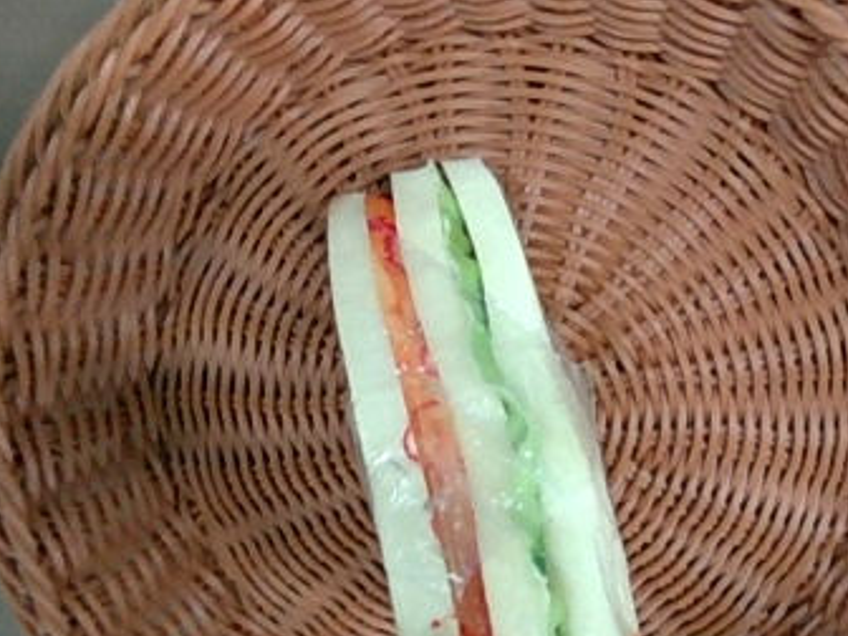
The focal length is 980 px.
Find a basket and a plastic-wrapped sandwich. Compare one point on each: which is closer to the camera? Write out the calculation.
Basket: pixel (781, 213), depth ~ 28.6 cm
Plastic-wrapped sandwich: pixel (493, 516), depth ~ 21.7 cm
Depths: 21.7 < 28.6
Answer: plastic-wrapped sandwich
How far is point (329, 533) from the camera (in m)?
0.304
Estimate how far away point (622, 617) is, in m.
0.216
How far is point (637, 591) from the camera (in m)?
0.307
